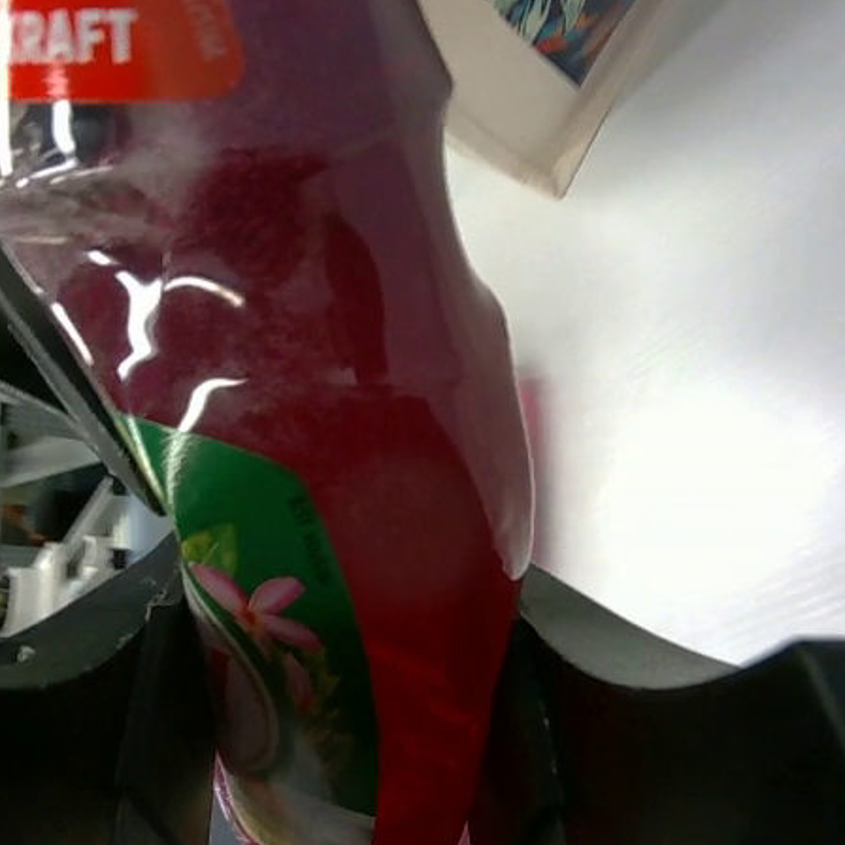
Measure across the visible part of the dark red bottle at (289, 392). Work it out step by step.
True size ≈ 4.3 cm
Edge pixels: (124, 431), (507, 343)
Size in pixels = sqrt((507 - 124)^2 + (431 - 343)^2) = 393 px
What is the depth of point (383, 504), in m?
0.08
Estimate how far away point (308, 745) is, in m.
0.09
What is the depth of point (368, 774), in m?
0.09
